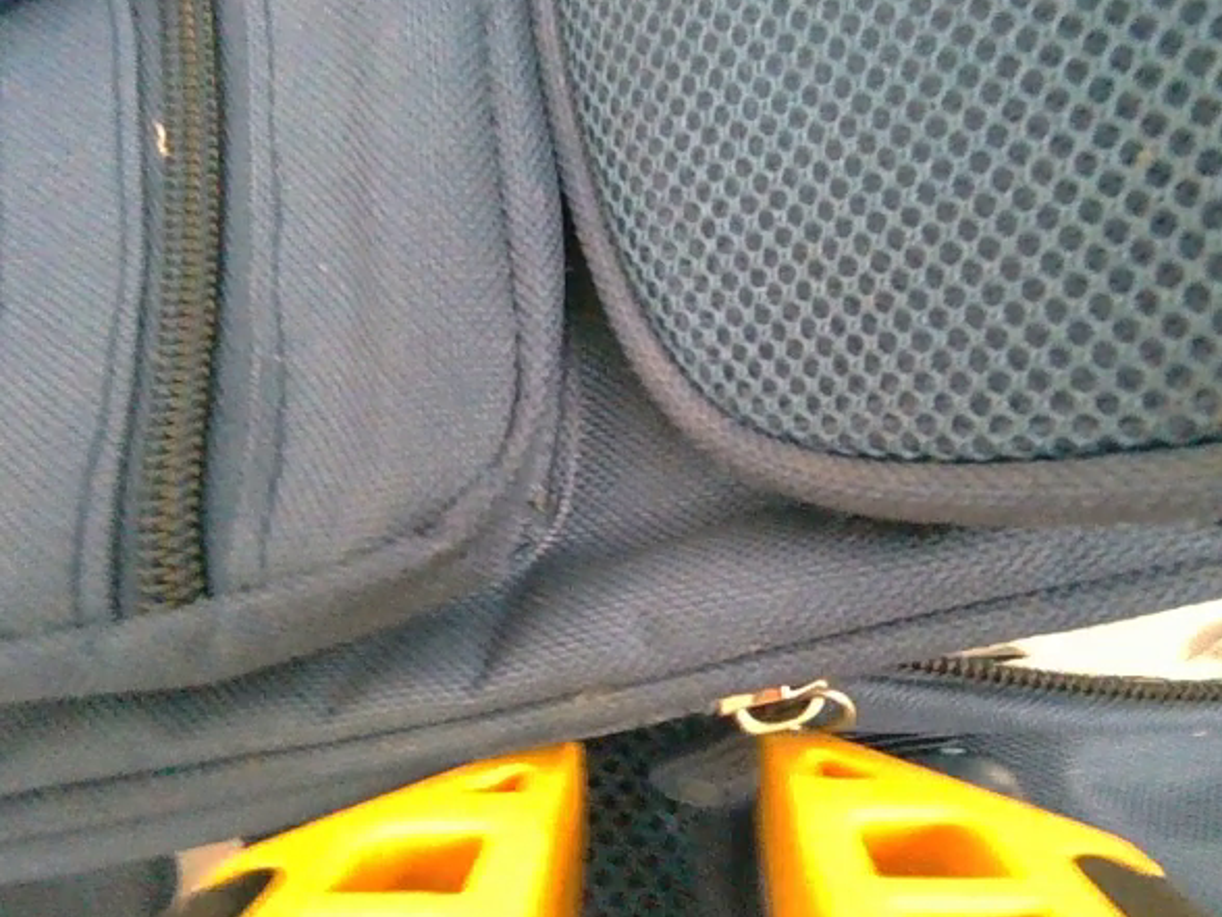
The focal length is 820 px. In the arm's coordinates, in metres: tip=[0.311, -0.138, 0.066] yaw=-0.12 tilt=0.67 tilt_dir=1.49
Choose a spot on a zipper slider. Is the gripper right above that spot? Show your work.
Zipper slider: at (774, 710)
Going straight down, the gripper lands at: (674, 778)
Gap right in the image ≈ 0.011 m
Gap up in the image ≈ 0.007 m
Image right, in the arm's axes = (cos(yaw), sin(yaw)) = (cos(-0.12), sin(-0.12)) = (0.993, -0.120)
Image up, in the arm's axes = (-sin(yaw), cos(yaw)) = (0.120, 0.993)
Move = gap right · image right + gap up · image up = 0.011 · (0.993, -0.120) + 0.007 · (0.120, 0.993) = (0.012, 0.006) m
Goal = tip + move = (0.311, -0.138) + (0.012, 0.006) = (0.323, -0.132) m
Length of the move = √(0.012² + 0.006²) = 0.013 m
Lined up (within 0.02 m)? 0.013 < 0.02, so yes
